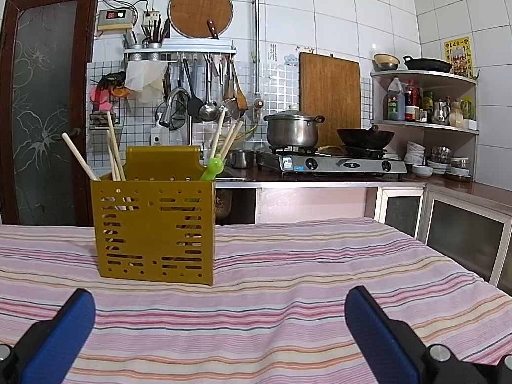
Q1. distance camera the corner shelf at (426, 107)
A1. ~158.2 cm

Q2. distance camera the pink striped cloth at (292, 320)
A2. ~27.7 cm

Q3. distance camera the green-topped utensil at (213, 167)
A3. ~34.1 cm

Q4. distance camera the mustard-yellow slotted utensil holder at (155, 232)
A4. ~36.0 cm

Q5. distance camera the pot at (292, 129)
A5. ~131.0 cm

